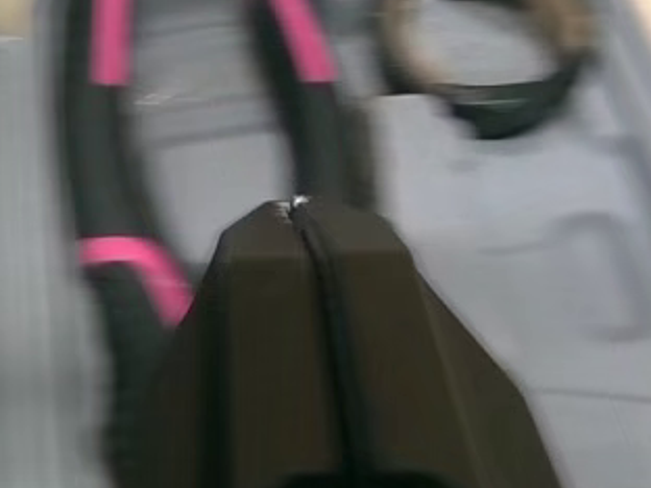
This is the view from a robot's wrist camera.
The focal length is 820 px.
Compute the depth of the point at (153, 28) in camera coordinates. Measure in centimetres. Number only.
16.6

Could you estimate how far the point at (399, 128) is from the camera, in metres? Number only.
0.159

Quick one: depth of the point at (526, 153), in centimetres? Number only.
16.0

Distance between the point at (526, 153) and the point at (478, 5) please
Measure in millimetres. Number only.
35

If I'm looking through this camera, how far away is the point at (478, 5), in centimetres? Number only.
17.2

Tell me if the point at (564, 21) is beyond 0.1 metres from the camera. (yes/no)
yes

